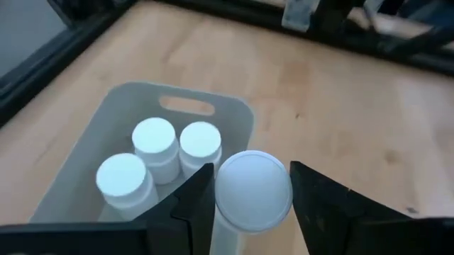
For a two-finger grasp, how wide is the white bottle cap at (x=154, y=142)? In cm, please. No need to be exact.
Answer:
Approximately 4 centimetres.
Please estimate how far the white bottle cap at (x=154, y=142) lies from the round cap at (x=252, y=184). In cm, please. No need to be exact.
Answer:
Roughly 12 centimetres.
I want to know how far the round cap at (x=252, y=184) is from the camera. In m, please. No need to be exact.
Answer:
It's 0.10 metres away.
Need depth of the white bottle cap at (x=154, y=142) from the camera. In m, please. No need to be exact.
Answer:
I'd say 0.20 metres.
